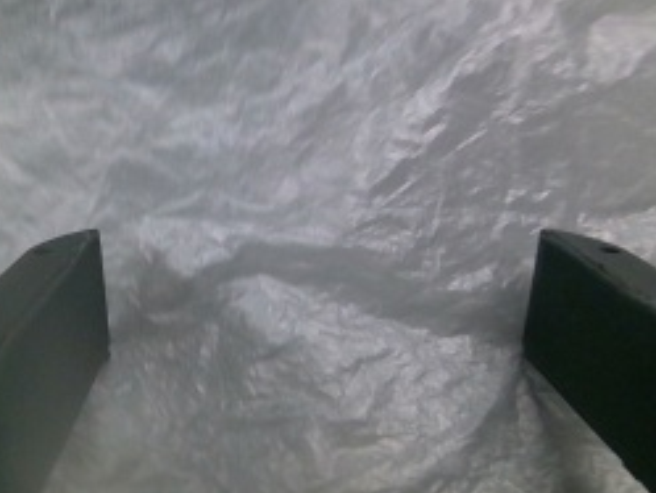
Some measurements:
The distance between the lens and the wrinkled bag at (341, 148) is 5.6 inches.
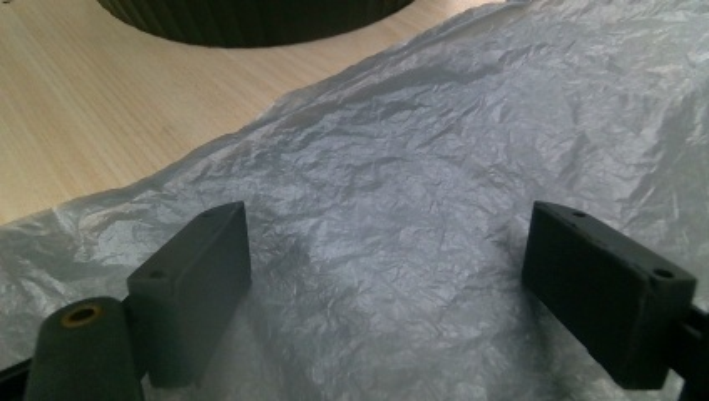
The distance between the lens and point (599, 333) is 2.7 inches.
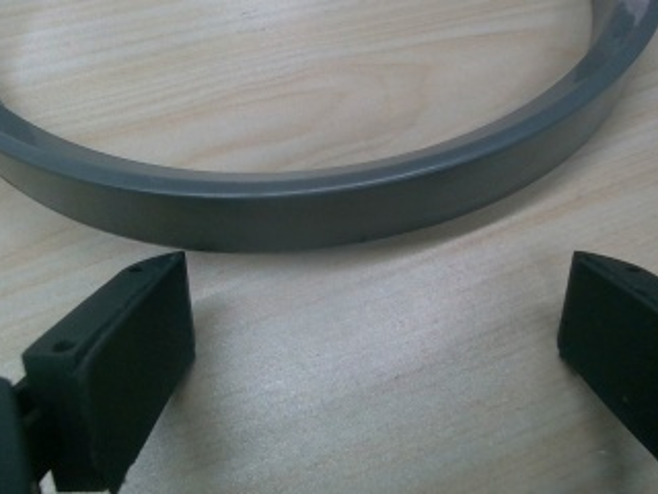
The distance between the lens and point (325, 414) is 3.7 inches.
